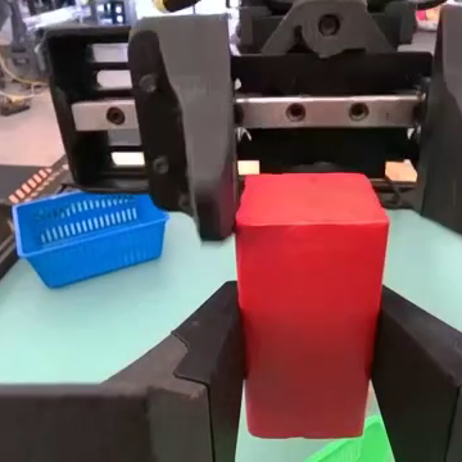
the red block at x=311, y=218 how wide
Something like 29 millimeters.

